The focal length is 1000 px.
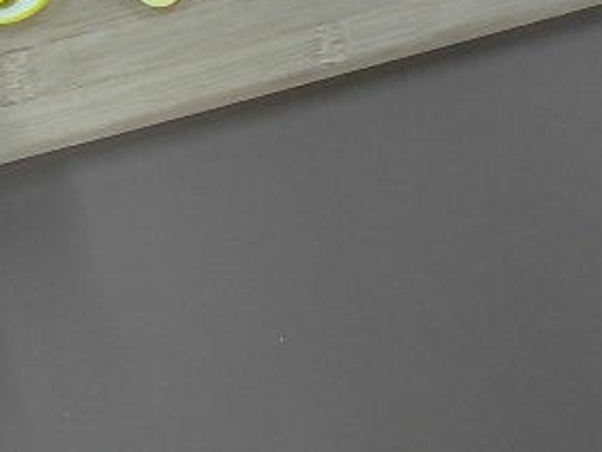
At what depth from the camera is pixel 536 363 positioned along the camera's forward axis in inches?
17.00

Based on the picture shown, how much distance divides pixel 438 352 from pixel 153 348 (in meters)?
0.12

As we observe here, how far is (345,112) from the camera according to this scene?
443mm

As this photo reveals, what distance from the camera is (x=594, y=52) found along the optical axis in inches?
17.63

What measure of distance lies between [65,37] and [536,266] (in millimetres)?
227

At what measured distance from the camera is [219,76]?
43.3 centimetres

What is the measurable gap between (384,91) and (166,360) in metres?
0.15

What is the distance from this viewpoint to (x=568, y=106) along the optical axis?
44.5 cm

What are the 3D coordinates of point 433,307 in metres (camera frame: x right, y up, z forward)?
(0.057, -0.035, 0.433)

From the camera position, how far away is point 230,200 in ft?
1.43

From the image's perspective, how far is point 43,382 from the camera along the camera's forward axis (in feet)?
1.40

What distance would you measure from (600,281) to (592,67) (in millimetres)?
94

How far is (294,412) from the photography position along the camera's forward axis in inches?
16.81

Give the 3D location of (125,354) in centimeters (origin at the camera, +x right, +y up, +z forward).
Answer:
(-7.6, -5.6, 42.8)

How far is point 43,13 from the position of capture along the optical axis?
0.43 metres

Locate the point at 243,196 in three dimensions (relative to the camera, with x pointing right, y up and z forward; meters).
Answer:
(-0.025, 0.013, 0.437)

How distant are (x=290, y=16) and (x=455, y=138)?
0.09 metres

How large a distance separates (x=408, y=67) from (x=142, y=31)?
117 mm
